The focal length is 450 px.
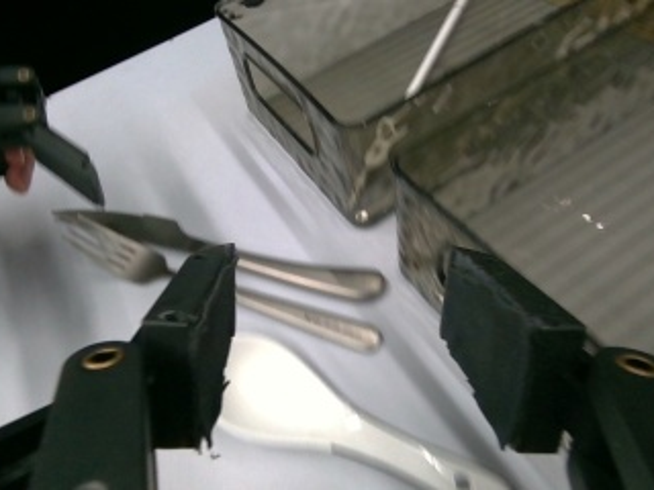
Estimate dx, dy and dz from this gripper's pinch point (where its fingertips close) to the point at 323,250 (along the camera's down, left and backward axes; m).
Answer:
(-0.004, 0.003, -0.138)

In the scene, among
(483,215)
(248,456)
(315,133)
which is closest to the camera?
(248,456)

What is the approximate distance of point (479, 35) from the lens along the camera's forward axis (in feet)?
1.116

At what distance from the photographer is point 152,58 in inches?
16.09

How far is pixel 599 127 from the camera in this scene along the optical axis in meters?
0.271

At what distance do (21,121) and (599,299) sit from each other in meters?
0.271

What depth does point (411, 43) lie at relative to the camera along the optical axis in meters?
0.347

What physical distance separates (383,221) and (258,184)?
0.087m

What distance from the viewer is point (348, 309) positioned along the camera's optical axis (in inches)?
8.94

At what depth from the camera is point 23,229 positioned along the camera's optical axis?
29.9 cm

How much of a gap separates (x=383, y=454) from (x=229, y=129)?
0.800 feet

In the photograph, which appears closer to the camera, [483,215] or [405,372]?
[405,372]

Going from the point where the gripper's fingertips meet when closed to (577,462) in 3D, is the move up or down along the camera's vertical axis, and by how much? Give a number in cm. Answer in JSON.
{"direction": "down", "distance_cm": 2.7}

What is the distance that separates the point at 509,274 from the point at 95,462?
74 millimetres

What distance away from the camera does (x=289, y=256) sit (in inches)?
9.91

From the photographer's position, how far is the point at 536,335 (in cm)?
7.0

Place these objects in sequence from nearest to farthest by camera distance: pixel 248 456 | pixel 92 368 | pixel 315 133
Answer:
pixel 92 368 → pixel 248 456 → pixel 315 133

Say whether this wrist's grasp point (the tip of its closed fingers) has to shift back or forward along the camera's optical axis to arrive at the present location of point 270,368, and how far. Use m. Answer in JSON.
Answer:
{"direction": "forward", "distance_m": 0.092}

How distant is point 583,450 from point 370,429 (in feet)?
0.429

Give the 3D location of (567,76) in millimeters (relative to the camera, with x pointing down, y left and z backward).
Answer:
(-77, -109, -210)

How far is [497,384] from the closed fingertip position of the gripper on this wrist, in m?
0.047

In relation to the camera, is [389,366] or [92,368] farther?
[389,366]

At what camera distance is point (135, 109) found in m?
0.363

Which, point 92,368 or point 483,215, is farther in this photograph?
point 483,215

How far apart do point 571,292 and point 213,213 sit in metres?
0.202

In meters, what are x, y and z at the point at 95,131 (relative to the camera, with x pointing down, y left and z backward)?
(-0.094, 0.192, -0.354)

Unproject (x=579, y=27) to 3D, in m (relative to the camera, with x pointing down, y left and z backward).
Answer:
(-0.108, -0.125, -0.229)
